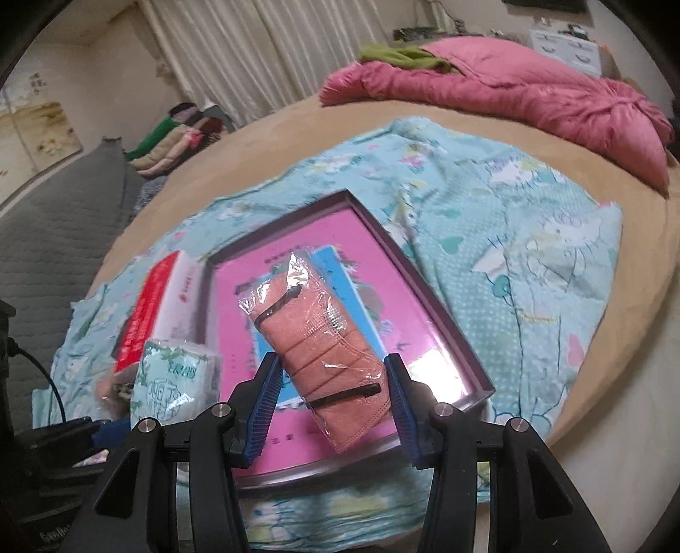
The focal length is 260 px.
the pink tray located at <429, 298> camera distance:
20.6 centimetres.
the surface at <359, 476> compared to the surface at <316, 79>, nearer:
The surface at <359, 476>.
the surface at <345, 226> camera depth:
32.9 centimetres.
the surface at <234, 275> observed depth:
33.8 centimetres.
